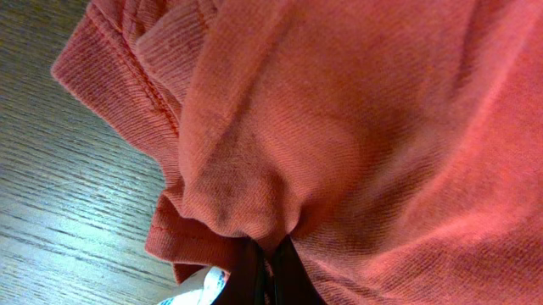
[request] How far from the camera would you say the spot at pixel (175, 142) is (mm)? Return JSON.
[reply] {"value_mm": 98}
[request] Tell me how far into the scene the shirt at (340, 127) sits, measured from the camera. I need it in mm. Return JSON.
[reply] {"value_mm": 88}
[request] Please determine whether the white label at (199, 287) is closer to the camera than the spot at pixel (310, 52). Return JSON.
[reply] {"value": false}
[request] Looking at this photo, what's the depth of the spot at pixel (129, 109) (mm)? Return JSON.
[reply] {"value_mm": 94}
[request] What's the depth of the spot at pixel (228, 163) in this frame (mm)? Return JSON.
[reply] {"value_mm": 92}
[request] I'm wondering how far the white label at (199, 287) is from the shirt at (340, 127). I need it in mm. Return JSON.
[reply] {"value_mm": 80}
